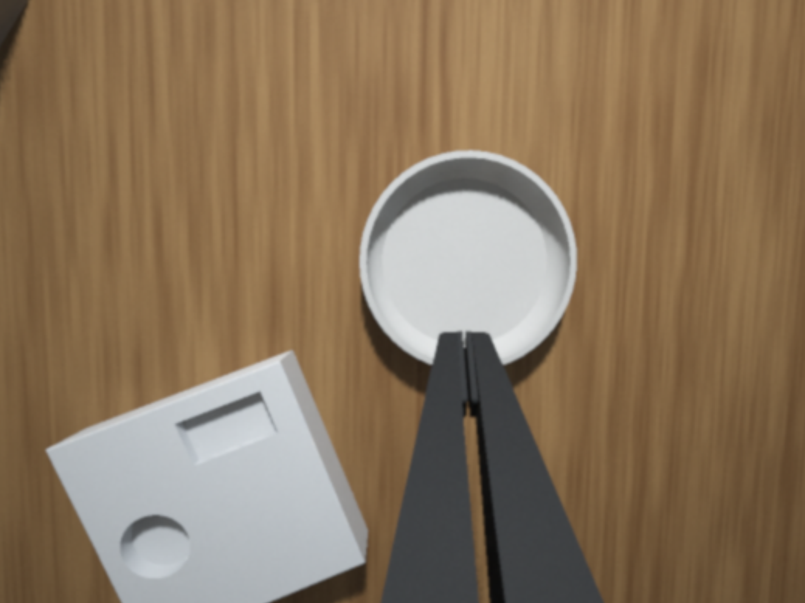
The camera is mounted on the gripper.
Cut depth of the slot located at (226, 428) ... 0.4 cm
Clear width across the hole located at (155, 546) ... 2.2 cm
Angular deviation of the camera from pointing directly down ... 4°
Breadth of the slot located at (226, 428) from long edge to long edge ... 1.5 cm
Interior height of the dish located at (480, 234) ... 1.0 cm
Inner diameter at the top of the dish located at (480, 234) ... 7.2 cm
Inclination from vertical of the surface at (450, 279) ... 90°
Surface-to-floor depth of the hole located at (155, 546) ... 0.7 cm
